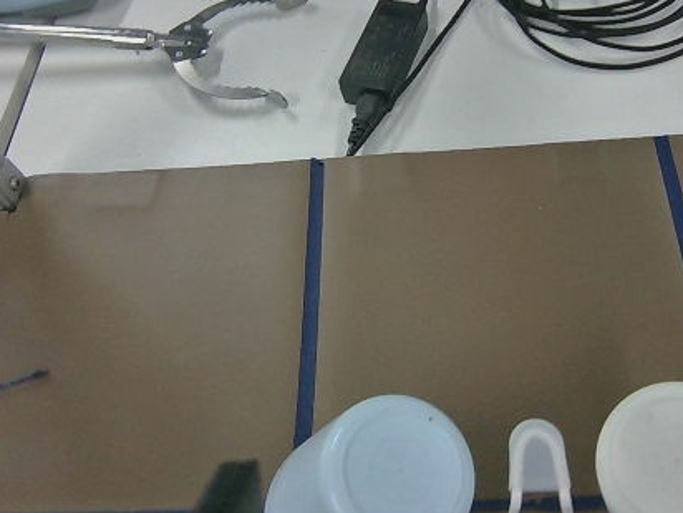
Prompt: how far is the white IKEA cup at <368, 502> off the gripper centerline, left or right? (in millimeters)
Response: 35 mm to the left

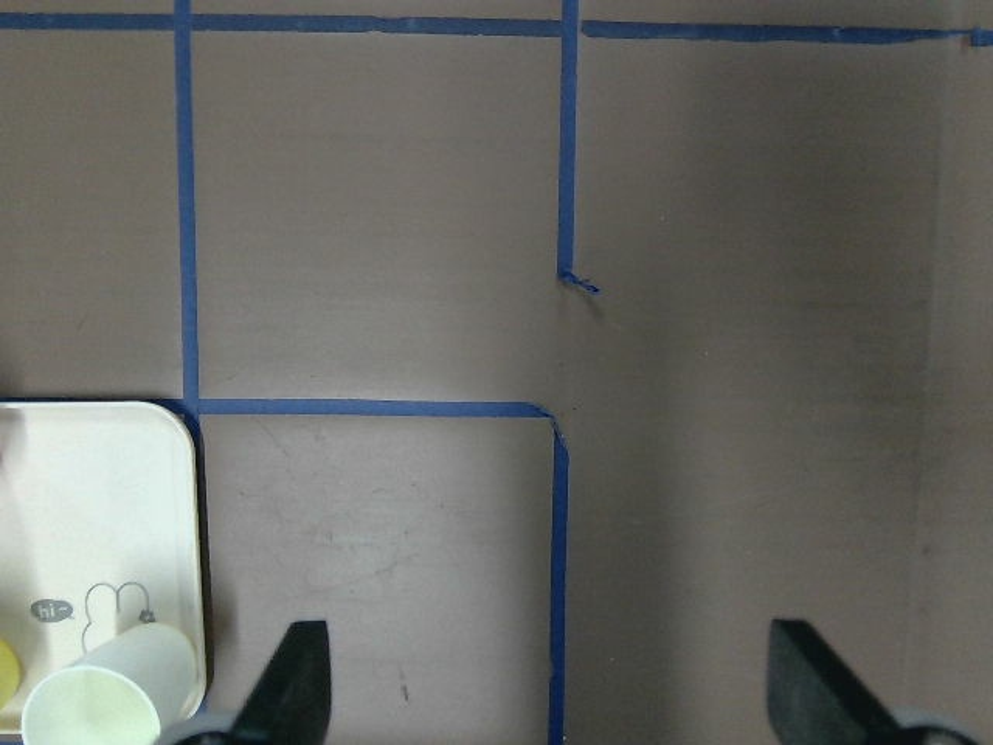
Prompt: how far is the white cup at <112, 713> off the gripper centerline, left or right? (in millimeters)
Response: 265 mm to the left

